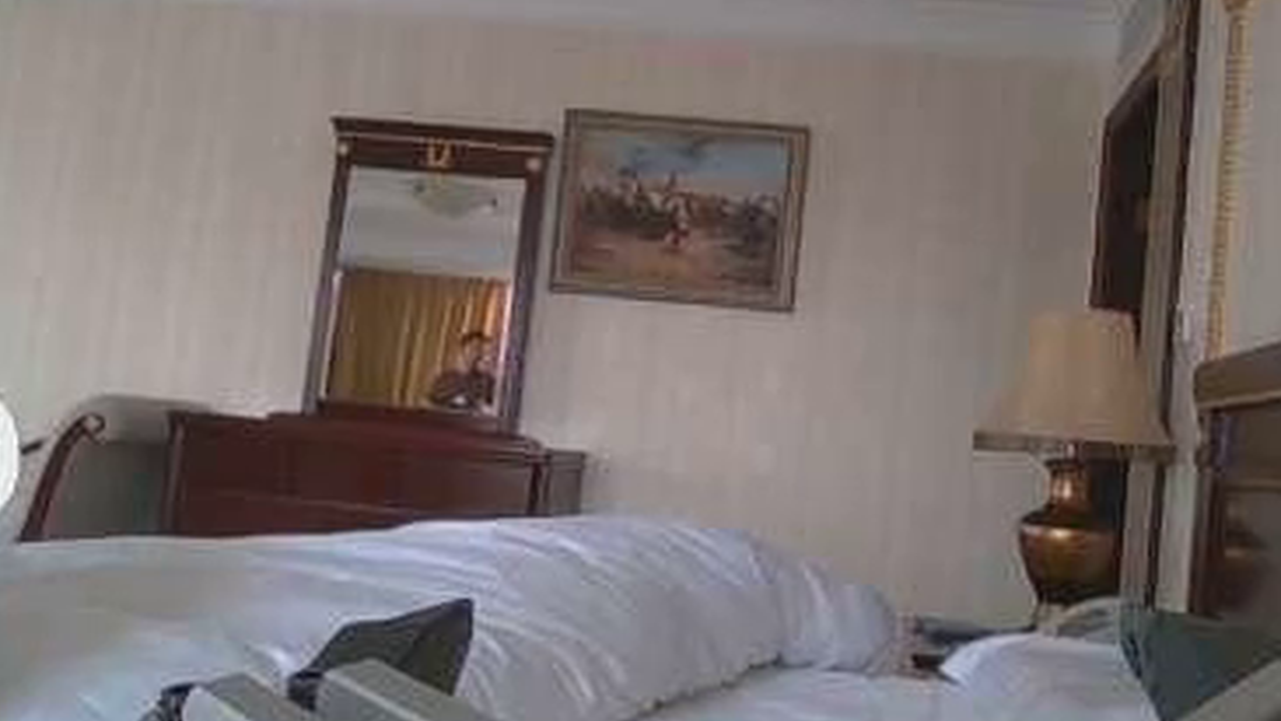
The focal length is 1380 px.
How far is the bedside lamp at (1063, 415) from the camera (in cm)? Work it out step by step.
True size ≈ 55.6 cm
Opposite edges: (1034, 319), (1111, 574)
Size in pixels = √((1111 − 1034)² + (574 − 319)²) = 266 px
Distance = focal length × true size ÷ size in pixels = 1380 × 55.6 ÷ 266 = 288.5 cm
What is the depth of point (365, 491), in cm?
386.4
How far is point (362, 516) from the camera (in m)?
3.854
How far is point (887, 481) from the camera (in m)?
4.162
